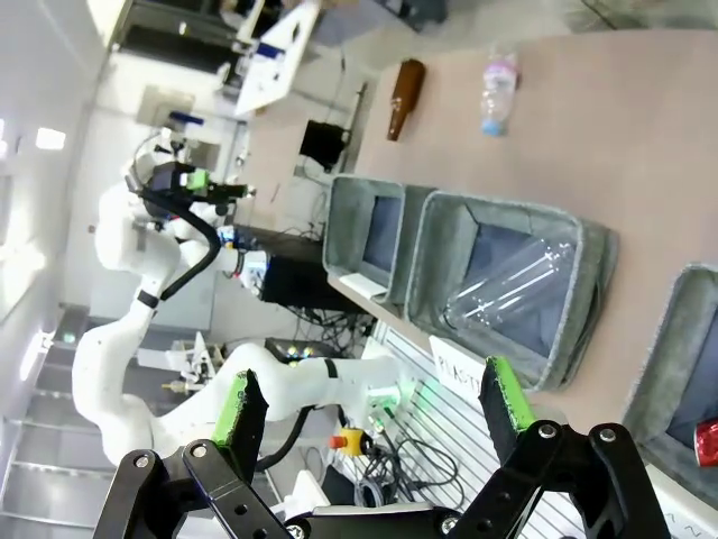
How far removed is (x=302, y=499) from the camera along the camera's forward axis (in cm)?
100.8

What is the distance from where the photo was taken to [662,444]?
318 mm

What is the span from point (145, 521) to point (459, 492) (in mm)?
739

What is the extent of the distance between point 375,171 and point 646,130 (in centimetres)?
61.3

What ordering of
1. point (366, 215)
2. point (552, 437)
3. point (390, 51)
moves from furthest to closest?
1. point (390, 51)
2. point (366, 215)
3. point (552, 437)

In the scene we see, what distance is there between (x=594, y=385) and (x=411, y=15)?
8.439ft

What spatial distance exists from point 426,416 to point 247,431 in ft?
2.36

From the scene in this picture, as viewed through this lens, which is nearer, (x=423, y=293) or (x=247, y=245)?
(x=423, y=293)

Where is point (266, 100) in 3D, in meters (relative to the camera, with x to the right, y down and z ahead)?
(-0.429, -0.912, 1.898)

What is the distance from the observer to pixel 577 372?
1.453 feet

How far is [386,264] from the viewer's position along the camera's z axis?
31.66 inches

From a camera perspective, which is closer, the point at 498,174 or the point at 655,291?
the point at 655,291

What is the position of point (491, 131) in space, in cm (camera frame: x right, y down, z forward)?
(22.1, -23.6, 59.2)

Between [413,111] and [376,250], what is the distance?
304 mm

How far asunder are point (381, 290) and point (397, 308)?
0.183ft

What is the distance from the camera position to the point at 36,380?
302.1cm

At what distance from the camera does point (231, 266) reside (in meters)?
1.75

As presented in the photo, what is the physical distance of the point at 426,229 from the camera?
1.972 ft

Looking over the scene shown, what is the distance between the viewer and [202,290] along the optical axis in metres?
4.33

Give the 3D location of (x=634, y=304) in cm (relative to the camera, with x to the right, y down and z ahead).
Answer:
(31.7, 2.6, 38.3)

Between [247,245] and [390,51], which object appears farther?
[390,51]

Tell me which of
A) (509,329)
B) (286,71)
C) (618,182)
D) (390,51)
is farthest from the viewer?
(390,51)

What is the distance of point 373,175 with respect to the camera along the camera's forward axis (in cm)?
90.9
